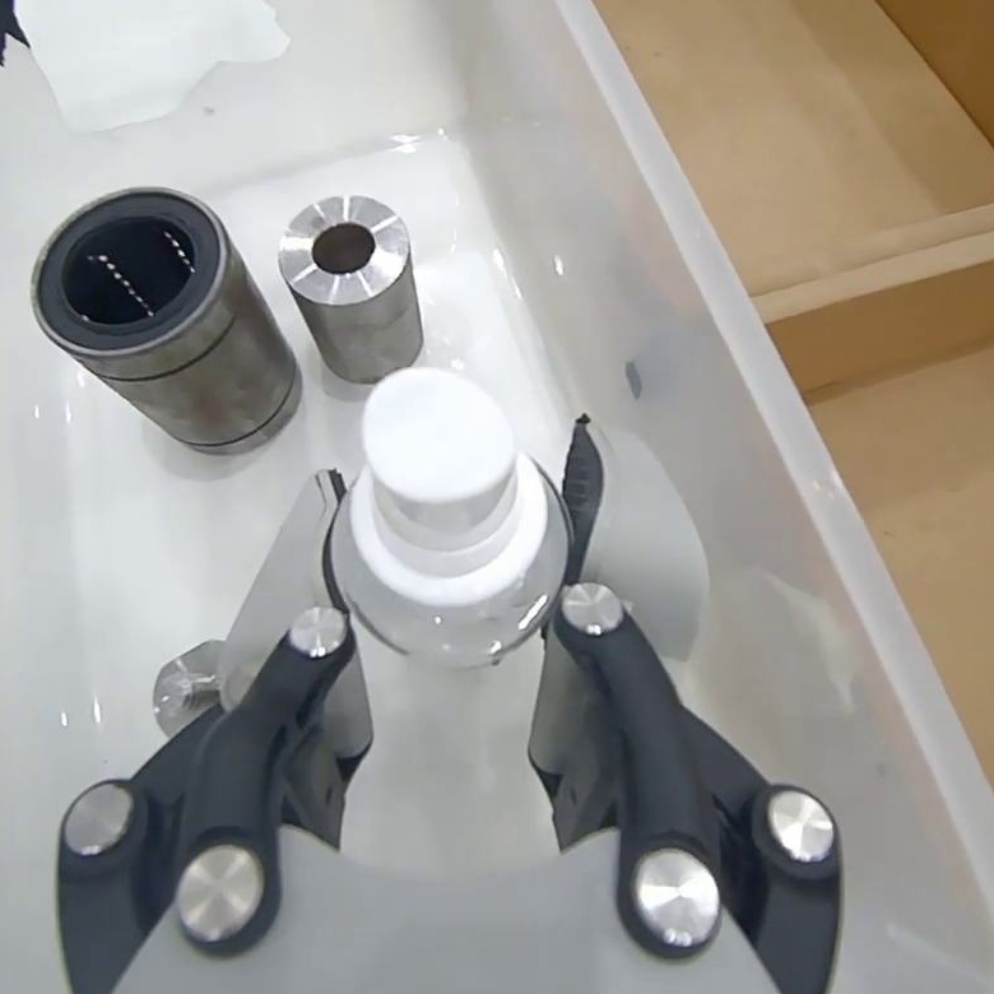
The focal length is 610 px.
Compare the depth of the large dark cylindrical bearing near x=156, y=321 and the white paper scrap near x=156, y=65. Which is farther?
white paper scrap

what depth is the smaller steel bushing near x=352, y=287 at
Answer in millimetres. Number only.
172

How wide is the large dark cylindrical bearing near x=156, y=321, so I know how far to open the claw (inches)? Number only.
2.0

